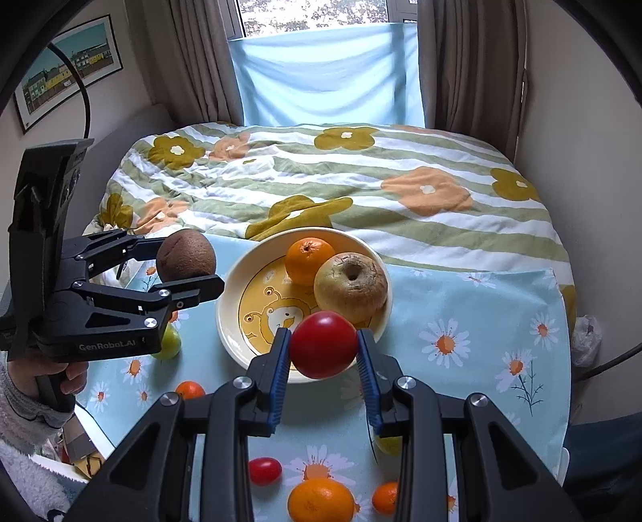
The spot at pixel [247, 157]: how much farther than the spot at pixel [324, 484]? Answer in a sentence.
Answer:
The spot at pixel [247, 157] sits deeper in the scene than the spot at pixel [324, 484], by 817 millimetres.
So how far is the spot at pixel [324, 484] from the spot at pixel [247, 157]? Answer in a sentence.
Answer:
Going straight from the spot at pixel [324, 484] to the spot at pixel [247, 157] covers 1116 millimetres.
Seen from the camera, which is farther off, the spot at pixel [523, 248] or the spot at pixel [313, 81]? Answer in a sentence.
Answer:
Between the spot at pixel [523, 248] and the spot at pixel [313, 81], the greater distance from the camera belongs to the spot at pixel [313, 81].
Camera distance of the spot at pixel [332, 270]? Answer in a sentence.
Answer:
The estimated depth of the spot at pixel [332, 270] from the camera is 231 millimetres.
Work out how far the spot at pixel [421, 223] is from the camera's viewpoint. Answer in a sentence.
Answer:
Measured from the camera, the spot at pixel [421, 223] is 594 millimetres away.
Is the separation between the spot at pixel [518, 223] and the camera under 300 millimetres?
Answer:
No
